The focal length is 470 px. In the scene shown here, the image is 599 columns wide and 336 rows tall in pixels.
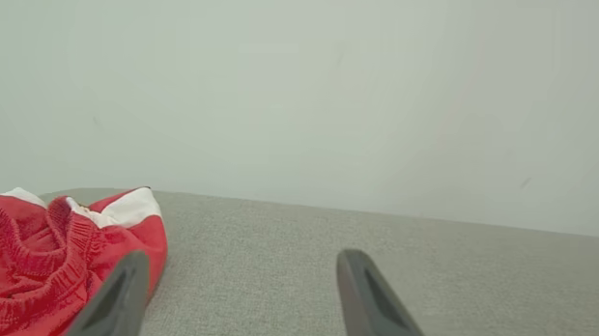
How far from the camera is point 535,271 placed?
388 mm

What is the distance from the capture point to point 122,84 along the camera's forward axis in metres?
0.619

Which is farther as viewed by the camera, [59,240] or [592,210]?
[592,210]

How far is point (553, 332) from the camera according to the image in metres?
0.309

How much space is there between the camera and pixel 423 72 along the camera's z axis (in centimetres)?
61.3

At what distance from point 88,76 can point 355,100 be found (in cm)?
34.9

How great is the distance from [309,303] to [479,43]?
425 millimetres

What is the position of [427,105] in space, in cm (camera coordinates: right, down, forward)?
(15.6, -7.4, 62.3)

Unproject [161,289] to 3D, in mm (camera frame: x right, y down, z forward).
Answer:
(-95, 83, 309)

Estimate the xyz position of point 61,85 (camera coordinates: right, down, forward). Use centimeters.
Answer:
(-32.0, -11.3, 62.0)

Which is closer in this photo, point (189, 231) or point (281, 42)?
point (189, 231)

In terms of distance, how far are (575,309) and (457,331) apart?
0.103m

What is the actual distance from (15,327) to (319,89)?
0.466 m

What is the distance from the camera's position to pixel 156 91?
24.47 inches

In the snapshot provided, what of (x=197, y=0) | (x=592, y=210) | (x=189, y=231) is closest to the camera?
(x=189, y=231)

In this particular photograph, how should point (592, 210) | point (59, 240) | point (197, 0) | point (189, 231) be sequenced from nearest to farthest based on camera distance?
point (59, 240) < point (189, 231) < point (197, 0) < point (592, 210)

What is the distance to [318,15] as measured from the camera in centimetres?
59.8

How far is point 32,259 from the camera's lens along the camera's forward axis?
27.0cm

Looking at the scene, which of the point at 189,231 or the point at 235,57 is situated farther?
the point at 235,57

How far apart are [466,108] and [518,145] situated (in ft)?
0.275

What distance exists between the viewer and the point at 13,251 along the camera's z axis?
273mm

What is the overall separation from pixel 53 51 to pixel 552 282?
61.9cm

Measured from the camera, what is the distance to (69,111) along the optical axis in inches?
24.77
